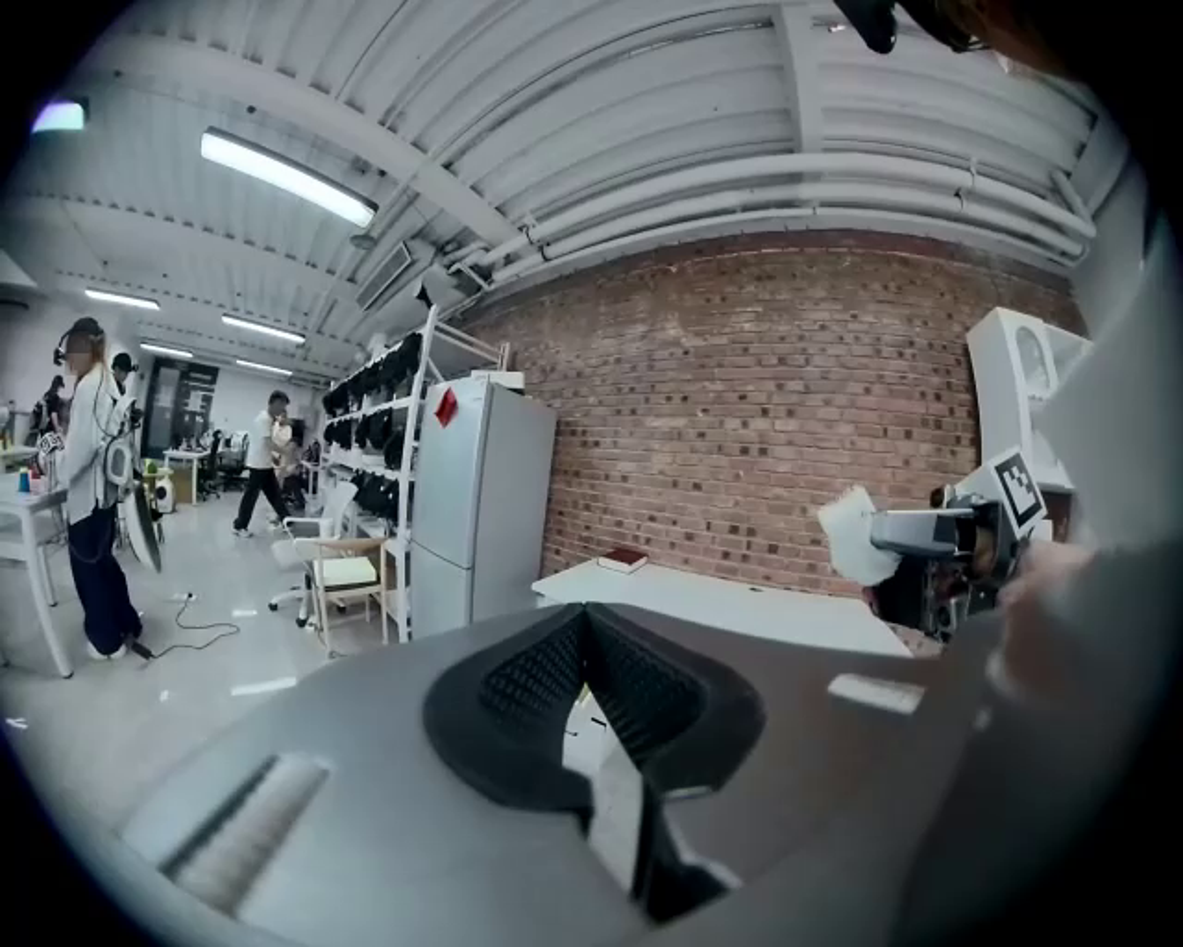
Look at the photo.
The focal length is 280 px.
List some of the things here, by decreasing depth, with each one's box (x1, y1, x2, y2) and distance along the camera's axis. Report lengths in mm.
1. white metal shelf: [325, 305, 510, 642]; 1640 mm
2. wooden chair: [294, 536, 388, 657]; 1175 mm
3. white refrigerator: [409, 377, 556, 638]; 1165 mm
4. white desk: [532, 560, 909, 657]; 743 mm

